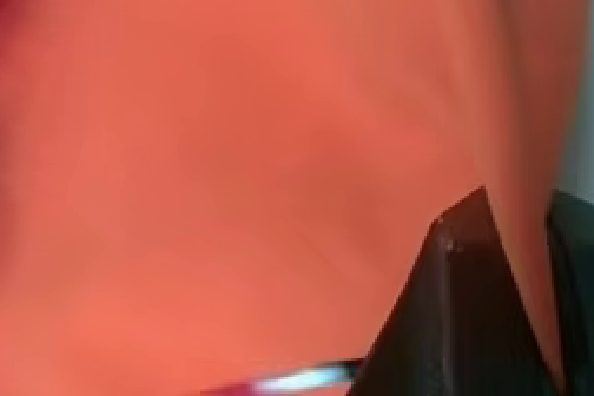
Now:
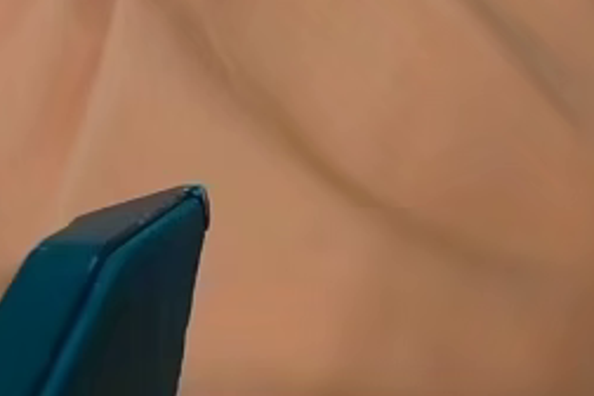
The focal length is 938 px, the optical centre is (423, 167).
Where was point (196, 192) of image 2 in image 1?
on the gripper
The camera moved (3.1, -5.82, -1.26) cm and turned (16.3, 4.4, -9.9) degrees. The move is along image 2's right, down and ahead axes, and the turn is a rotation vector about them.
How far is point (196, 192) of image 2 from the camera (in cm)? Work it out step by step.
In image 1: it moves with the camera, so can't triangulate
Depth ~ 10.5 cm
